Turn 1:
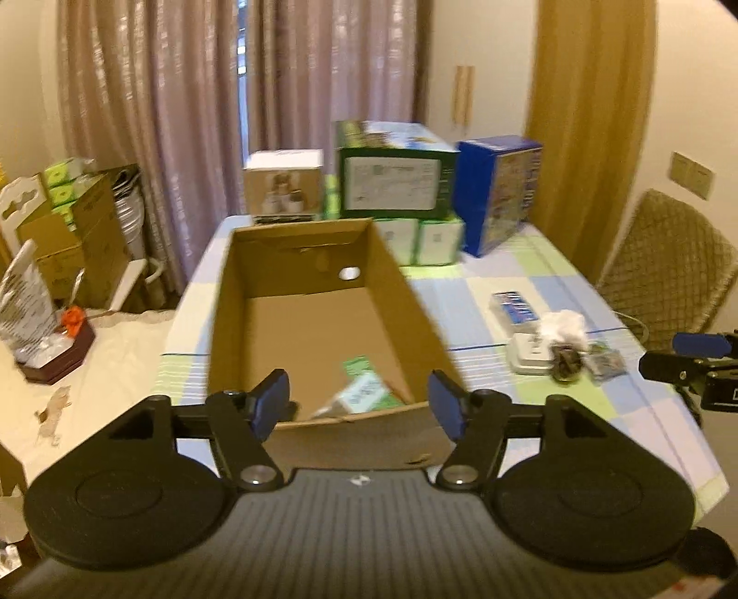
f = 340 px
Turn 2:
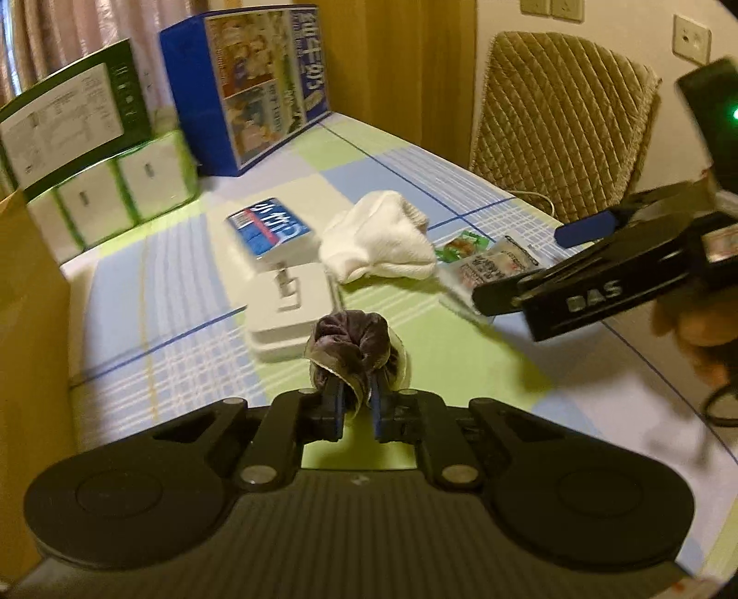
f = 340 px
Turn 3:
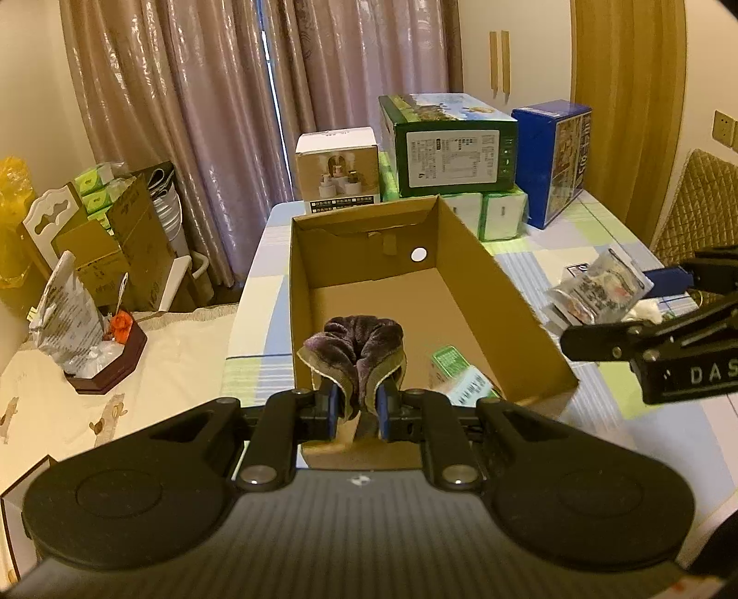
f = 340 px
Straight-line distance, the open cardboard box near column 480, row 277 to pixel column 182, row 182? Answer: ~148.7 cm
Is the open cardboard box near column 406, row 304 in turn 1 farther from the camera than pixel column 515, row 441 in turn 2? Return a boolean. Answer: true
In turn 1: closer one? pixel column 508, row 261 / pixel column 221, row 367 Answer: pixel column 221, row 367
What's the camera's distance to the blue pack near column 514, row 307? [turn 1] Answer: ~50.8 cm
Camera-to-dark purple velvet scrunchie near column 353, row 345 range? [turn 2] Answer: ~14.5 cm
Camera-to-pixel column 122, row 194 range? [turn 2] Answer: ~32.1 cm
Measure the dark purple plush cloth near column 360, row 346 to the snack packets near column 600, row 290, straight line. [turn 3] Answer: ~13.7 cm
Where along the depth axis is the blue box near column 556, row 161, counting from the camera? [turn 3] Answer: ~52.4 cm
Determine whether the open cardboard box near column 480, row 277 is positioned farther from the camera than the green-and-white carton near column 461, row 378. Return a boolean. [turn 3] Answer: true
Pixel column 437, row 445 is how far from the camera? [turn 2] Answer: ~7.0 cm
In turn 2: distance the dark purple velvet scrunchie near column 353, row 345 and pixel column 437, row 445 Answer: ~7.9 cm
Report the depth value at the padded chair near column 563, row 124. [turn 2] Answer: ~57.2 cm
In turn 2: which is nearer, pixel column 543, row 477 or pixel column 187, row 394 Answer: pixel column 543, row 477
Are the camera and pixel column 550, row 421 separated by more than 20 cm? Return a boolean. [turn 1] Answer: false
